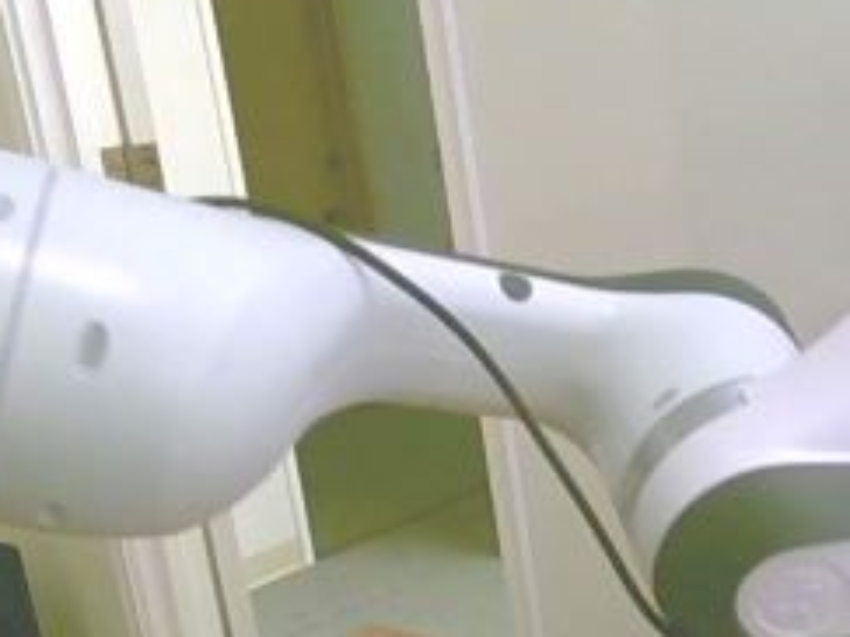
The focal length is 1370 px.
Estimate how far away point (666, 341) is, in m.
0.54
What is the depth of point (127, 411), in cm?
37.7
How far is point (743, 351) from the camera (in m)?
0.52
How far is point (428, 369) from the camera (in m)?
0.52
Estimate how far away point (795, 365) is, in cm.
48.5
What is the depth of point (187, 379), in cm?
38.2
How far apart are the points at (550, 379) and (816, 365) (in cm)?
11.8
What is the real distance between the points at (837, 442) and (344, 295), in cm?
17.3
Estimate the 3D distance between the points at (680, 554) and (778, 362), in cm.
9.4
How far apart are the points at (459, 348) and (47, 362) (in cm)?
18.6
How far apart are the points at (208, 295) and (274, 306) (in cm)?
2.2
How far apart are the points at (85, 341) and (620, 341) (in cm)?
23.4
